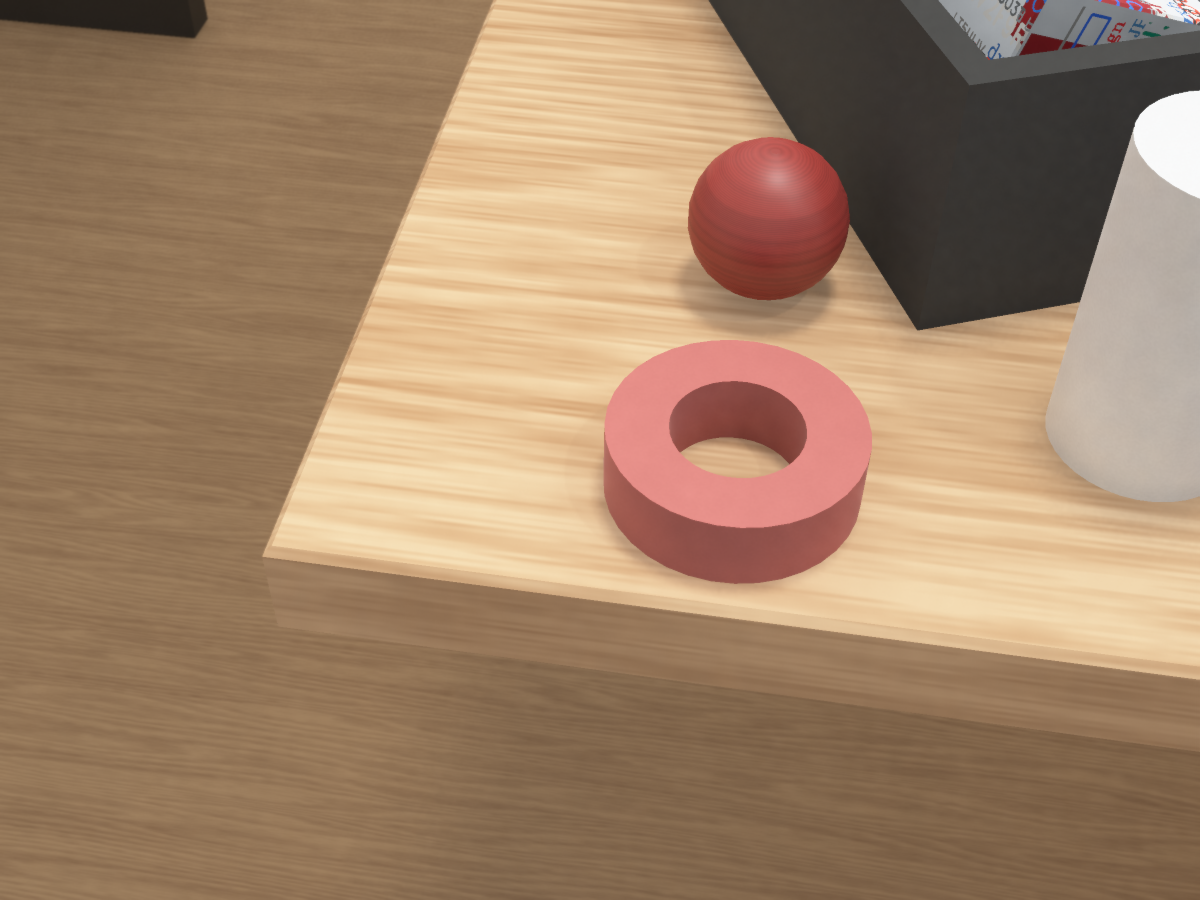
[request] Distance between the point at [1166, 28] and the ball at [768, 218] please
Report lengths in cm. Digits only.
[reply] 13.6
[request] Distance between the point at [935, 396] and the point at [1092, 471] please
Report lengths in cm. Digits only.
[reply] 4.4
[request] Distance between the point at [550, 730] and the point at [707, 842] please
Report lengths in cm. Digits only.
[reply] 13.9
[request] Distance between the point at [1022, 69] and the point at [1101, 268] please
Report lengths in cm. Digits only.
[reply] 5.4
